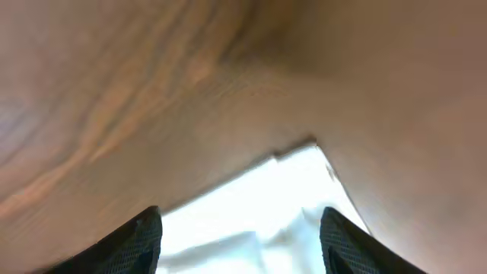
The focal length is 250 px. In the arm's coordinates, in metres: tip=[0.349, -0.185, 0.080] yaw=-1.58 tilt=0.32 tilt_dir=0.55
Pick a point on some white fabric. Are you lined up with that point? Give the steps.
White fabric: at (244, 230)
Spot straight below the gripper: (262, 164)
Gap right in the image ~ -0.013 m
Gap up in the image ~ -0.057 m
Image right, in the arm's axes = (cos(yaw), sin(yaw)) = (cos(-1.58), sin(-1.58)) = (-0.009, -1.000)
Image up, in the arm's axes = (-sin(yaw), cos(yaw)) = (1.000, -0.009)
Move = gap right * image right + gap up * image up = -0.013 * (-0.009, -1.000) + (-0.057) * (1.000, -0.009) = (-0.057, 0.014) m
New position = tip + move = (0.349, -0.185) + (-0.057, 0.014) = (0.292, -0.171) m
Distance to move = sqrt((-0.057)**2 + 0.014**2) = 0.059 m
Lined up (within 0.02 m)? 0.059 >= 0.02, so no
